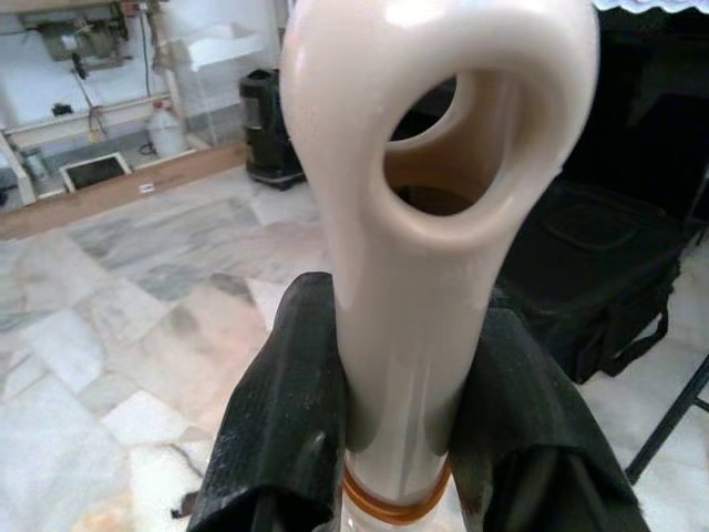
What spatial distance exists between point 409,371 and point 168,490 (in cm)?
97.2

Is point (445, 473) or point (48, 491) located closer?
point (445, 473)

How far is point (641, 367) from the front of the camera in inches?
38.92

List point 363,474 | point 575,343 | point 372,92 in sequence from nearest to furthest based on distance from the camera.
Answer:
point 372,92, point 363,474, point 575,343

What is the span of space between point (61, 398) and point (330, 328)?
48.42 inches

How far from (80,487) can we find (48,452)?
0.423ft

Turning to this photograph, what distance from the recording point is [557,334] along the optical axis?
0.837m

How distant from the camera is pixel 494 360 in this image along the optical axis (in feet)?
0.235

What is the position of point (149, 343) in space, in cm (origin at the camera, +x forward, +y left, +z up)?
(117.0, 54.5, -21.0)

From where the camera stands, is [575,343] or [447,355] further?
[575,343]

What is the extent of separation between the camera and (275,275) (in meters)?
1.352

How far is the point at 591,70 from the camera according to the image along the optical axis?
0.068 m

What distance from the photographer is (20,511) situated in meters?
0.853

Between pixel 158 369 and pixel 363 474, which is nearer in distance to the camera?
pixel 363 474

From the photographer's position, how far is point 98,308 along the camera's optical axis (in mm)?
1294

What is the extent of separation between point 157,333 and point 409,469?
1.248 metres

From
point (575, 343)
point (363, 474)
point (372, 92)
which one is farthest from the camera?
point (575, 343)

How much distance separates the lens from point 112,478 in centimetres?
88.4

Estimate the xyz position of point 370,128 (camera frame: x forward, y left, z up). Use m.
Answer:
(0.063, -0.002, 0.019)

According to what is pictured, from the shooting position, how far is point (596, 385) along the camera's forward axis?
961mm

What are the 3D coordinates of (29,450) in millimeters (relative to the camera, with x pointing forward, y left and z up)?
(948, 694, -397)

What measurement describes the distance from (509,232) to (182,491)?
0.972m

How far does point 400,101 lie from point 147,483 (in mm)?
1015
